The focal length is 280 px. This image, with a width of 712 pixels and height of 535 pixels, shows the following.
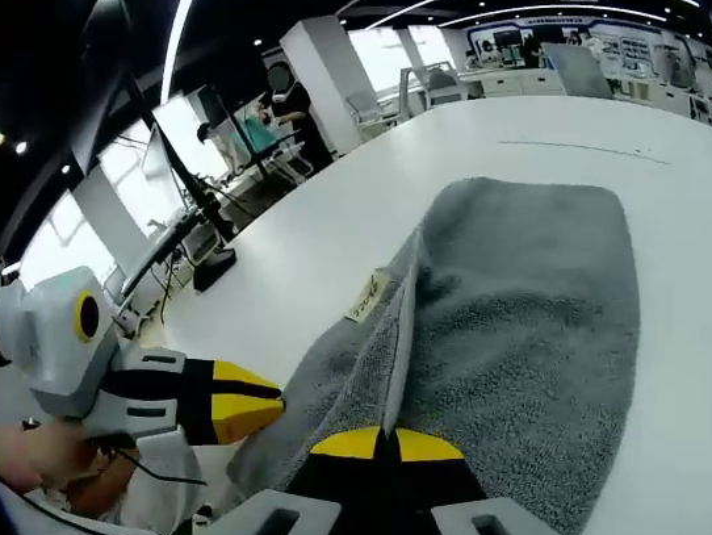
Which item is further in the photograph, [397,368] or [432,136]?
[432,136]

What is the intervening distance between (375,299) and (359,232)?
0.472 feet

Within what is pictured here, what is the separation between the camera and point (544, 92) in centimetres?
158.2

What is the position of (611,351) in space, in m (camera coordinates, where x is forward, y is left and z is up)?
(0.087, -0.124, -0.037)

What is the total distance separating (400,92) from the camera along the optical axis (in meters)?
1.585

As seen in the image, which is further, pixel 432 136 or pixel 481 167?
pixel 432 136

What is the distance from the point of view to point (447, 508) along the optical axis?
47 millimetres

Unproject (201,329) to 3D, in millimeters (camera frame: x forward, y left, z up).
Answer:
(318, 205, -75)

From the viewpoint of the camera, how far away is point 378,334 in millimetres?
142

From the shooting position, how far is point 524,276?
0.476 ft

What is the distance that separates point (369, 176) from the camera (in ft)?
1.541

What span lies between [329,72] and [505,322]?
396.1cm

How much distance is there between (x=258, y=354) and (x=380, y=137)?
29.27 inches

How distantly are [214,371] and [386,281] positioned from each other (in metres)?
0.130

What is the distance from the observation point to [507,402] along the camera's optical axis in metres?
0.099

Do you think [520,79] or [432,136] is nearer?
[432,136]

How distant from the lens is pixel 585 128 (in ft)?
1.065

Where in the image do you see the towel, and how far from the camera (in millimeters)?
[541, 316], 120 millimeters
